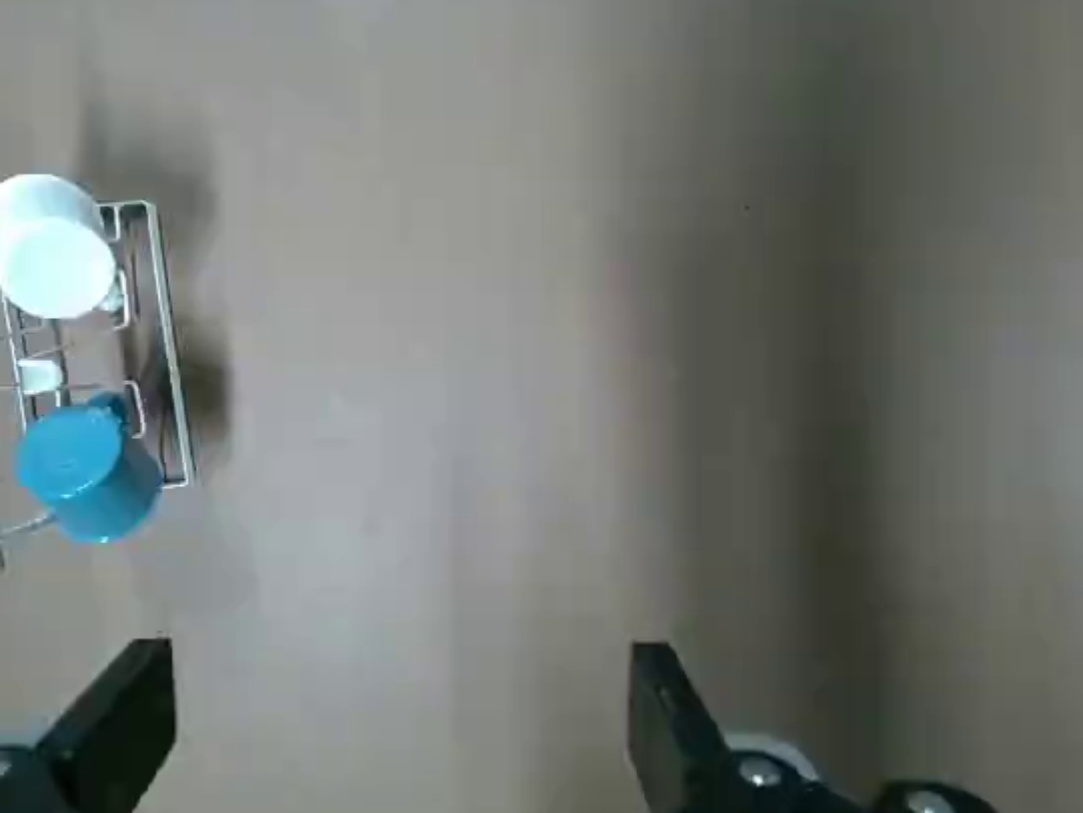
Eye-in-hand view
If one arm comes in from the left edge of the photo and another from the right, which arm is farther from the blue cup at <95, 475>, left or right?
right
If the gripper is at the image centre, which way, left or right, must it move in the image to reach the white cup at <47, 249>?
left
